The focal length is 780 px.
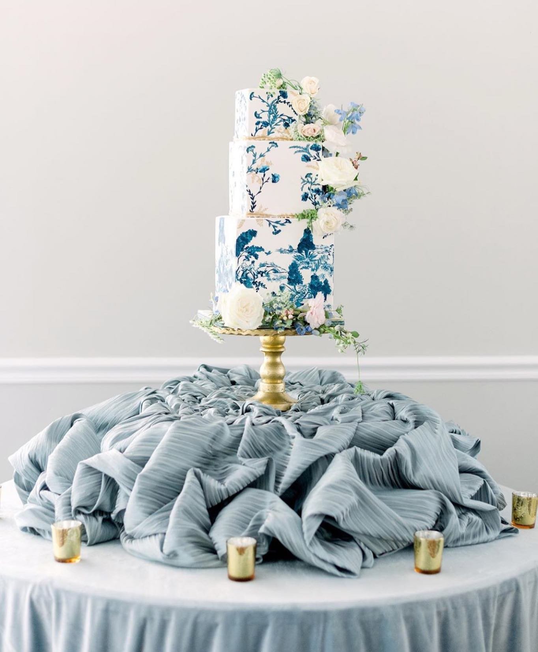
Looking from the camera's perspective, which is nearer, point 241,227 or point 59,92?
point 241,227

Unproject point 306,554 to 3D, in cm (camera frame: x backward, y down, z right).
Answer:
(-123, 36, 6)

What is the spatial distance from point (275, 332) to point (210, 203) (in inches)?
43.7

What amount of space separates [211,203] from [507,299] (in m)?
1.10

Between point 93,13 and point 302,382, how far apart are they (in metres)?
1.47

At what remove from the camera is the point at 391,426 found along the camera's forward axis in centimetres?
149

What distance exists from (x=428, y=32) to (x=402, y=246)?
738mm

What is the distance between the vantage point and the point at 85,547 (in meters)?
1.35

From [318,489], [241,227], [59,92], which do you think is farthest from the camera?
[59,92]

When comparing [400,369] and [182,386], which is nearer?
[182,386]

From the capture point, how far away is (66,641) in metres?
1.18

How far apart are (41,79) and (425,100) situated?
1.30 meters

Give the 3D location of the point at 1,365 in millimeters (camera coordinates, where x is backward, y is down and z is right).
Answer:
(-2633, 134, -901)

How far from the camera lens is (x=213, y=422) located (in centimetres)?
144

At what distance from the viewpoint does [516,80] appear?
2727 millimetres

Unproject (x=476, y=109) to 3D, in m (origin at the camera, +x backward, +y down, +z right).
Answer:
(-2.71, -0.75, 0.72)

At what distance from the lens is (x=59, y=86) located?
8.50 feet

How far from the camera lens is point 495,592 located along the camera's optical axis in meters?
1.23

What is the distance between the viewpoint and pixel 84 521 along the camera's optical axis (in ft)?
4.44

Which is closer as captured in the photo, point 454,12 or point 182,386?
point 182,386

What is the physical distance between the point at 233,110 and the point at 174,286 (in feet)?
2.04

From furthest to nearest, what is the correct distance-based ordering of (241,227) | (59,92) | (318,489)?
(59,92) > (241,227) > (318,489)

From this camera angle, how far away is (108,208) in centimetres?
262
